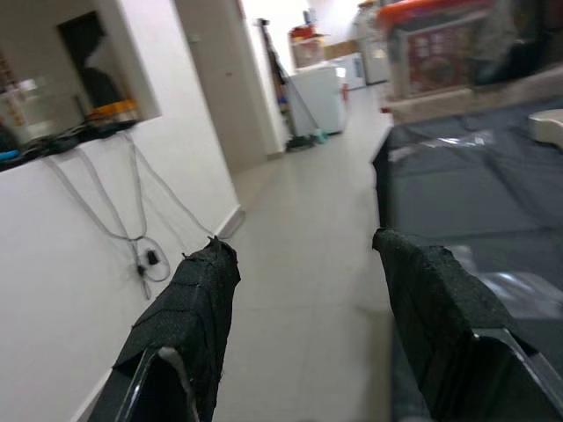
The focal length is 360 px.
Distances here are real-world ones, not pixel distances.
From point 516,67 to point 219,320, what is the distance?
124.5 cm

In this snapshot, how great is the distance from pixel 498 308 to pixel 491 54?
1.202 m

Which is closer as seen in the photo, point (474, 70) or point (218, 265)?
point (218, 265)

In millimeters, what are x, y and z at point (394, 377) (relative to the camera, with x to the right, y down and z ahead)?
(73, 114, 243)

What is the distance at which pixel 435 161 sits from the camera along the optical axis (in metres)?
0.587

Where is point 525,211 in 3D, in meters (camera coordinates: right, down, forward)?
(0.263, 0.000, 0.392)

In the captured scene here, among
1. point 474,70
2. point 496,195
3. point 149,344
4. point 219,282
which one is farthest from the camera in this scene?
point 474,70

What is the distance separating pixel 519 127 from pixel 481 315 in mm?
712

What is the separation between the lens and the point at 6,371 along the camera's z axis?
36.36 inches

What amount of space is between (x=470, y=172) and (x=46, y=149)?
3.994ft

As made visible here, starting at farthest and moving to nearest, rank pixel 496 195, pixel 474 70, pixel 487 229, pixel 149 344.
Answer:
pixel 474 70, pixel 496 195, pixel 487 229, pixel 149 344

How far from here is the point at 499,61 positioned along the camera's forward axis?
40.35 inches

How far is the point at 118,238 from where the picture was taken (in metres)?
1.359

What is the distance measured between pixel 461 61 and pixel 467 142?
59.0 cm

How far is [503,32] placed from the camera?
1.010 m

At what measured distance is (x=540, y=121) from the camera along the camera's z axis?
552 millimetres

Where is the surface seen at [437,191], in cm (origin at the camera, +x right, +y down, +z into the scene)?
(20.7, -2.8, 48.9)

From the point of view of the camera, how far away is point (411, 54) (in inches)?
42.81

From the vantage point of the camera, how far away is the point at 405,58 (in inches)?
43.19

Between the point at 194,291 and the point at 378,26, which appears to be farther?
the point at 378,26

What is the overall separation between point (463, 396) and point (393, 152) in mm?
659

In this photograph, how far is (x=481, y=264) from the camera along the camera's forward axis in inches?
12.90

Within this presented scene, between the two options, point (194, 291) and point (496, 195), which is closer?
point (194, 291)
